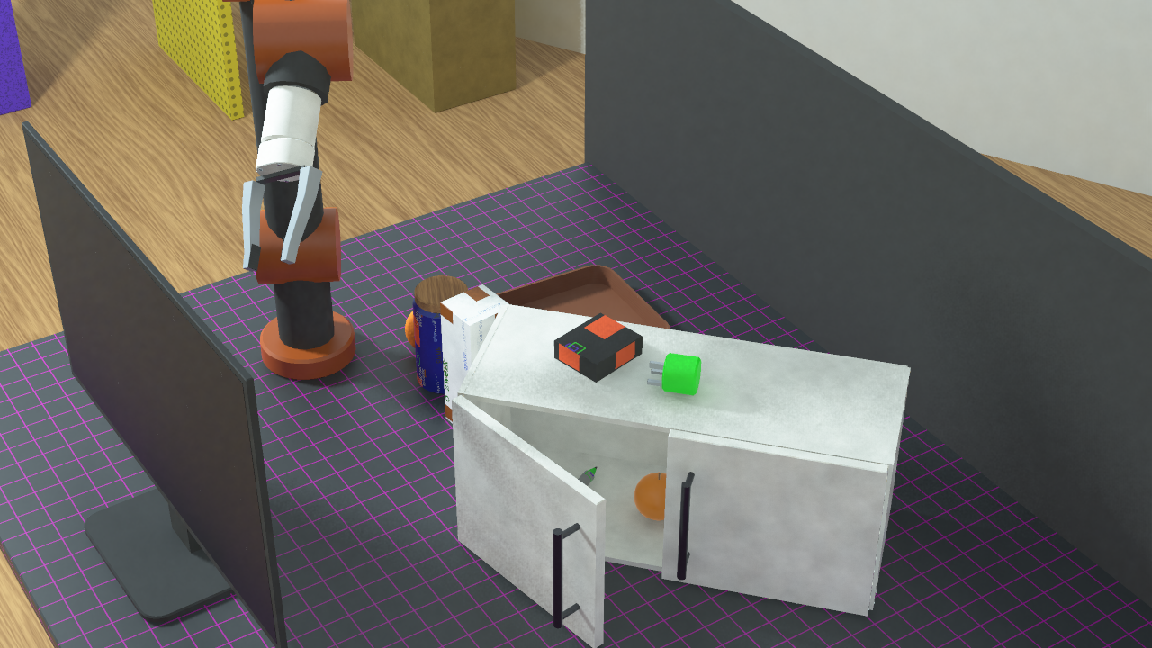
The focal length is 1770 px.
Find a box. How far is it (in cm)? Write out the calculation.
Pixel: (598, 347)
Edges: (568, 365), (627, 328)
Size in pixels = √((627 - 568)² + (365 - 328)²) = 70 px
True size ≈ 8.7 cm
Depth = focal length · true size / size in pixels = 1770 · 8.7 / 70 = 220.0 cm
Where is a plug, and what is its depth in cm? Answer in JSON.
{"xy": [678, 373], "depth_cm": 204.4}
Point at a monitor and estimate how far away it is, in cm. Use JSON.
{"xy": [160, 416], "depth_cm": 202.2}
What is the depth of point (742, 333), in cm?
255.0
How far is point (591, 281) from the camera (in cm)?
264.4
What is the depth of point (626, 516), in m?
2.220
